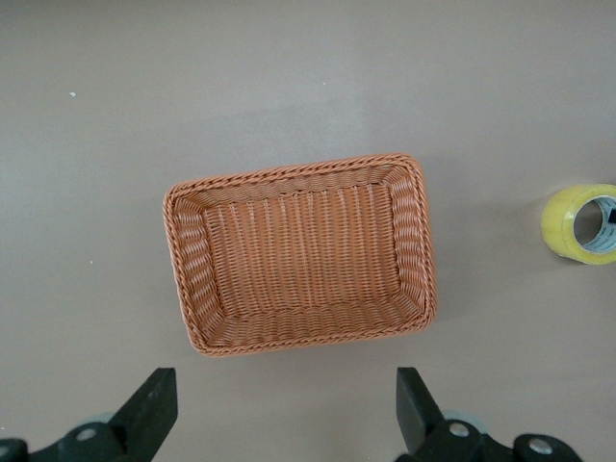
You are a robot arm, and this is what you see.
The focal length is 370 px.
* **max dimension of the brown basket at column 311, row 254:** 34.4 centimeters
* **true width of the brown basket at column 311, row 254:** 23.9 centimeters
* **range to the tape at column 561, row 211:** 51.9 centimeters
